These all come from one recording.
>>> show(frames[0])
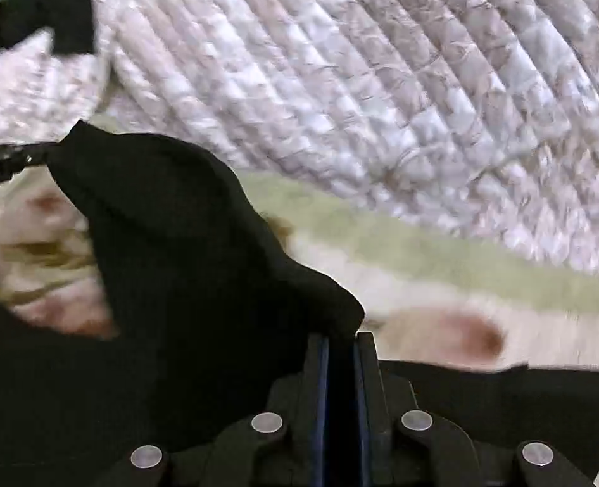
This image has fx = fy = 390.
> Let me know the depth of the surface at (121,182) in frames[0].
16.9 cm
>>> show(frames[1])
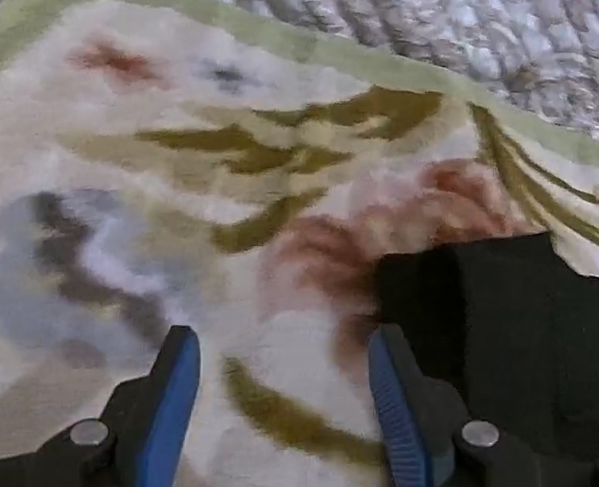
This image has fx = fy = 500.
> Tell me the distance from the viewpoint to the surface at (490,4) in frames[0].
24.4 cm
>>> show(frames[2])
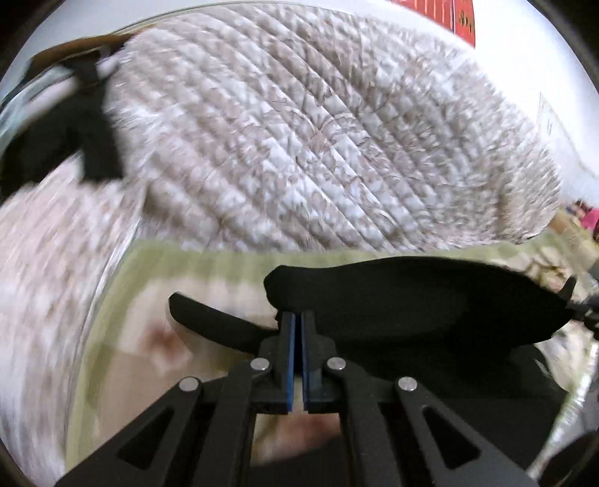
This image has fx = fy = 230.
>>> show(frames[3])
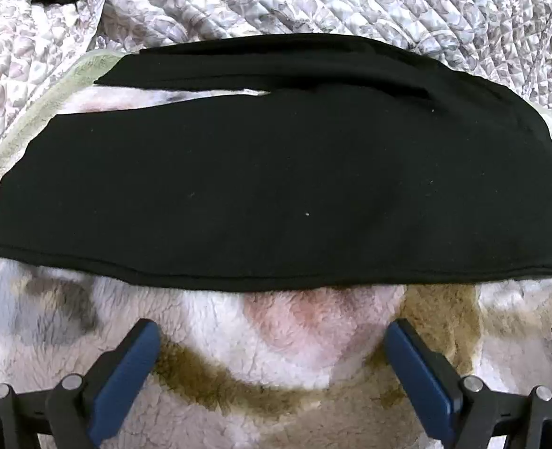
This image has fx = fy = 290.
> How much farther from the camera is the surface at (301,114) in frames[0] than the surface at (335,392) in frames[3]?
31.4 cm
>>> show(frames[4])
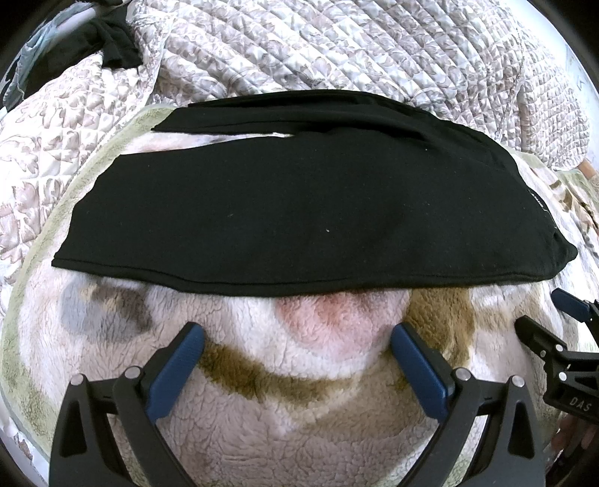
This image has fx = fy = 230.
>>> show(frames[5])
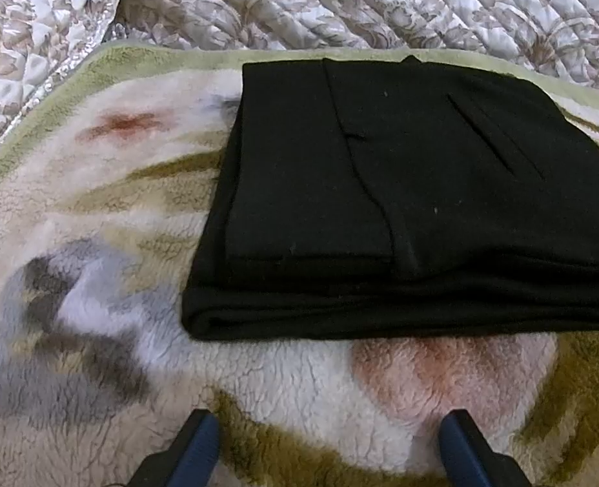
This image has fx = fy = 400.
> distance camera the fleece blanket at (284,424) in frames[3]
8.9 cm
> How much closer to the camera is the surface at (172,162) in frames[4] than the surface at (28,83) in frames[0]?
26.2 cm
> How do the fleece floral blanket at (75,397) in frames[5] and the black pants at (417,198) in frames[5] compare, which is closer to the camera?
the fleece floral blanket
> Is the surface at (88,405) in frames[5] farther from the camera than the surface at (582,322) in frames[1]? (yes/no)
no
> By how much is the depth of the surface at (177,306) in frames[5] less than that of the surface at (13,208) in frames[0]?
26.5 cm
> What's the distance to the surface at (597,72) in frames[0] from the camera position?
21.0 cm
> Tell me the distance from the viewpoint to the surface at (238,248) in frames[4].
12.7 cm
